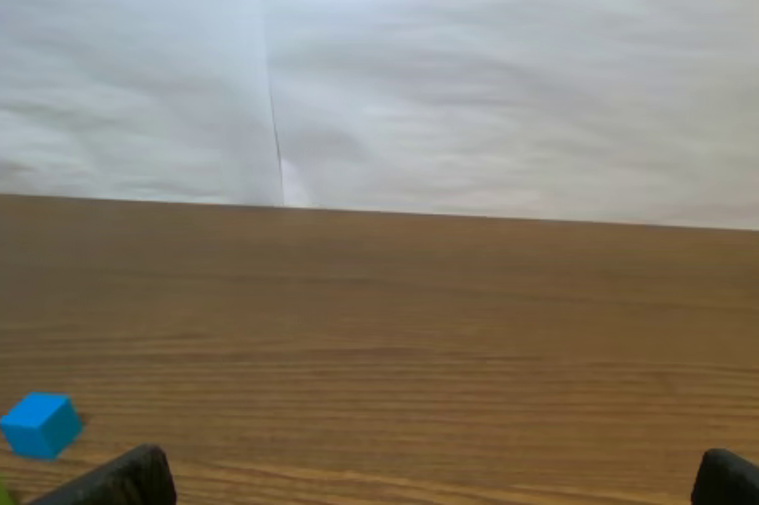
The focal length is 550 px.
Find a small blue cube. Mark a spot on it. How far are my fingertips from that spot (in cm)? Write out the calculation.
Where the fingertips would meet: at (432, 462), depth ≈ 9.9 cm
Small blue cube: at (40, 427), depth ≈ 30.7 cm
Ahead = object depth − fingertip depth = 30.7 − 9.9 = 20.8 cm
Right of the fingertips ≈ -22.3 cm
Down from the fingertips ≈ 4.5 cm
Distance = √(ahead² + right² + down²) = √(20.8² + (-22.3)² + 4.5²) = 30.8 cm
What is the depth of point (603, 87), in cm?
54.5
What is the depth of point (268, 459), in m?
0.322
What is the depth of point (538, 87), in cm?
55.2
